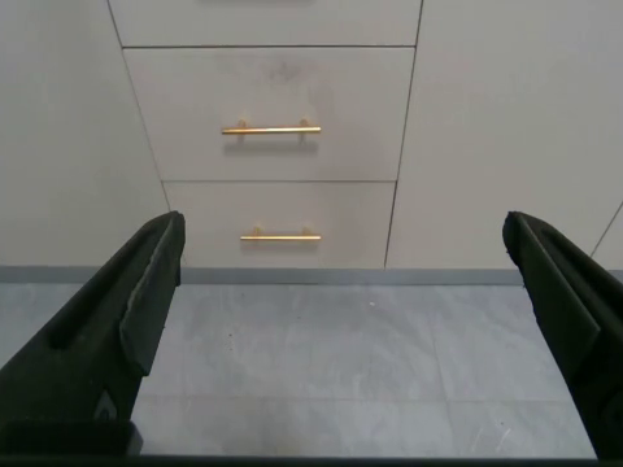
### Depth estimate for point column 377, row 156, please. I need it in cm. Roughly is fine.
74 cm

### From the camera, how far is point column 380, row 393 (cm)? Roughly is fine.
82 cm

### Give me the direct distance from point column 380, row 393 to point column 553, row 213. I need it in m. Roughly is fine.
0.49 m

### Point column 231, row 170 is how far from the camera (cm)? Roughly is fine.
76 cm

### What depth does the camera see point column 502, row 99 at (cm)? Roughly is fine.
66 cm

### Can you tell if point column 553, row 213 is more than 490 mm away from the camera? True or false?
True

